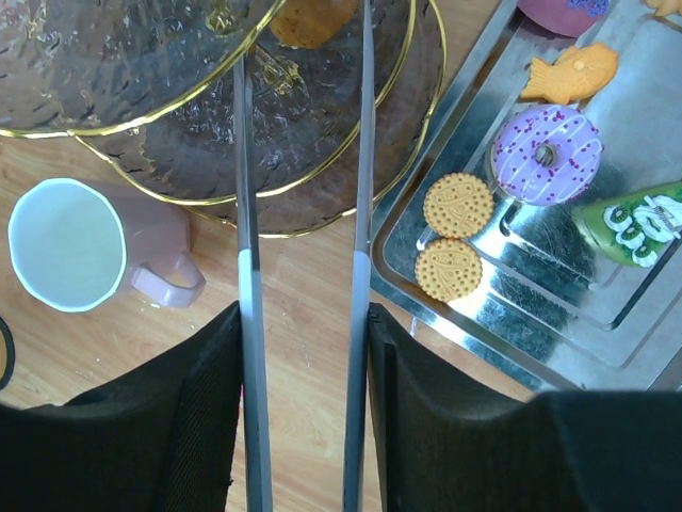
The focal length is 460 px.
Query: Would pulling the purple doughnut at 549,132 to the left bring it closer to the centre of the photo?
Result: Yes.
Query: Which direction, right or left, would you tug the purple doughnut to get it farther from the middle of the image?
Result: Right.
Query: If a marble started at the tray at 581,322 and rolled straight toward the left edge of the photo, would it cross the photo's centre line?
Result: Yes.
